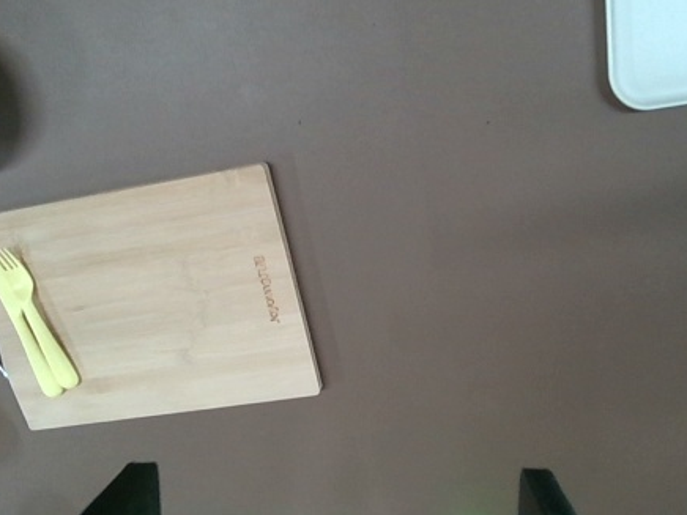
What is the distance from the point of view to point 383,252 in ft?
1.908

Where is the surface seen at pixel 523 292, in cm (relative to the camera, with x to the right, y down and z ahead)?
(17.4, 3.3, 57.7)

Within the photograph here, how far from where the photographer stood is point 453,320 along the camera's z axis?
594 mm

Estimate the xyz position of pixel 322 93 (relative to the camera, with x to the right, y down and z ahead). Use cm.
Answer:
(-1.8, -14.4, 54.3)

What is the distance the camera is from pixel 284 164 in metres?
0.567

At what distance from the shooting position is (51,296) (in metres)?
0.625

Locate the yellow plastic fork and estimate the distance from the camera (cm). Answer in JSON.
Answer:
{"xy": [16, 281], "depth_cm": 61.6}

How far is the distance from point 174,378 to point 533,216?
1.294 feet

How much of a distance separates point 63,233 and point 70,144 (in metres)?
0.086

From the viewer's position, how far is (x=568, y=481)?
636 mm

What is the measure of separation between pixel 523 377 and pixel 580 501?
0.168 meters

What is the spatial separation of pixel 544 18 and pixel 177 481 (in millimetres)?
607

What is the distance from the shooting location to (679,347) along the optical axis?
0.573m

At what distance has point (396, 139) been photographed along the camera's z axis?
547 millimetres

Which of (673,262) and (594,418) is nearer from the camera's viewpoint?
(673,262)

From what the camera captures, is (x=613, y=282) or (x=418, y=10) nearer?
(x=418, y=10)

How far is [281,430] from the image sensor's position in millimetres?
658

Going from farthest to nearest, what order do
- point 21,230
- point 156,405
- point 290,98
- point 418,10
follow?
point 156,405 → point 21,230 → point 290,98 → point 418,10
